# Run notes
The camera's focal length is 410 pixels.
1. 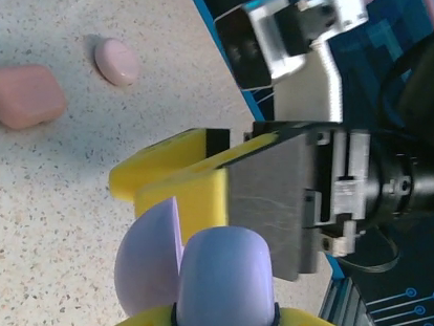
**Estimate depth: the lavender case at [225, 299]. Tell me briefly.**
Its depth is about 76 millimeters.

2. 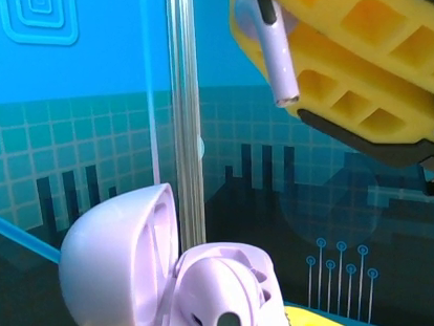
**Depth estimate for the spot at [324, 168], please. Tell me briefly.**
692 millimeters, roughly.

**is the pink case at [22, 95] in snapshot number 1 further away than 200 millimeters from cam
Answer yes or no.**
yes

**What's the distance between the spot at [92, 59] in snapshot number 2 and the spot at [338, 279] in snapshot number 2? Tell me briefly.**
Estimated: 555 millimeters.

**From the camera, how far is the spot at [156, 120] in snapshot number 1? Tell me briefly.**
Somewhere near 449 millimeters.

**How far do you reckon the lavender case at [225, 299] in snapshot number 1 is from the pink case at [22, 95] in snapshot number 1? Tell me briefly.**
About 263 millimeters, straight-line.

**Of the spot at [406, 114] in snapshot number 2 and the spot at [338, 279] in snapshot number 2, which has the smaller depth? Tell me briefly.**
The spot at [406, 114] in snapshot number 2, I think.

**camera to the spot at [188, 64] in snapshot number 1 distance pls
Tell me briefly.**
Looks like 569 millimeters.

